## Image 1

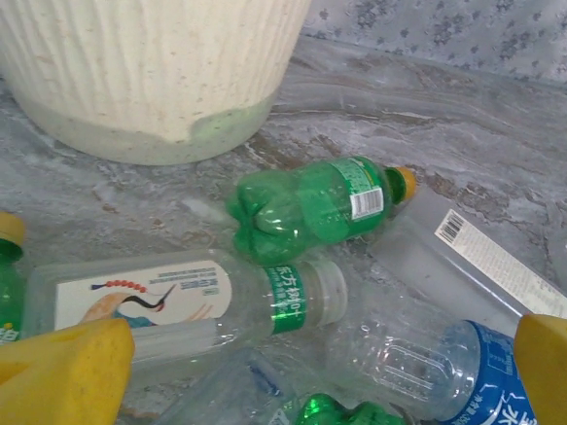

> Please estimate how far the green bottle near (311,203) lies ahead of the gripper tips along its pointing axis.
0.151 m.
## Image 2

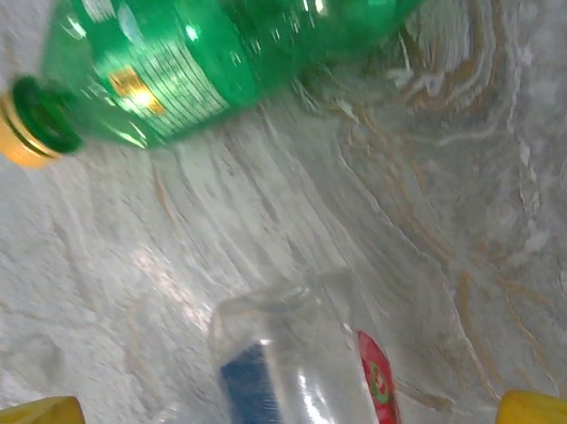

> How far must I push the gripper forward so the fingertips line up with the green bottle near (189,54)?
0.062 m.
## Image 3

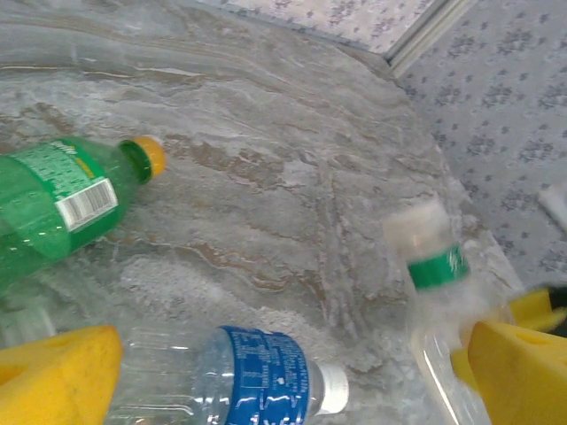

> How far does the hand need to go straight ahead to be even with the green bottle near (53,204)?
0.082 m.
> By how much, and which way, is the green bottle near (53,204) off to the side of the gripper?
Left by 0.116 m.
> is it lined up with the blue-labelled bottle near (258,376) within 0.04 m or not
No.
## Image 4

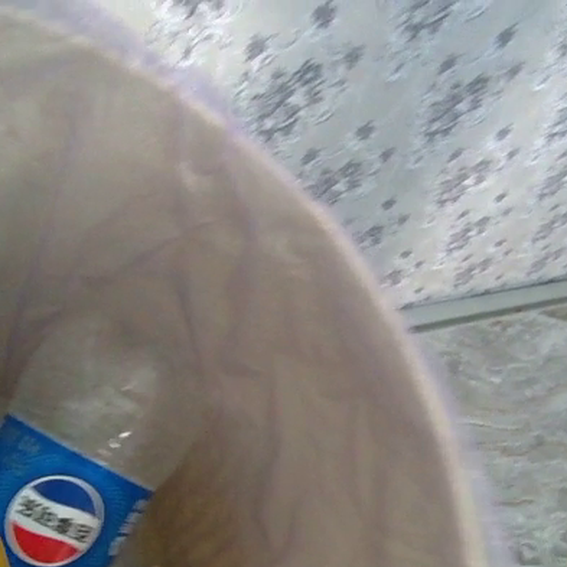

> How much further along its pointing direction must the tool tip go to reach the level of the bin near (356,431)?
0.055 m.
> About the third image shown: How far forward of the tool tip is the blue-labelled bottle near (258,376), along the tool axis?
0.054 m.
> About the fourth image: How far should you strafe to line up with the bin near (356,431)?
Right by 0.019 m.
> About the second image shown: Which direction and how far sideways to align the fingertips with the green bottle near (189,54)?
Left by 0.028 m.
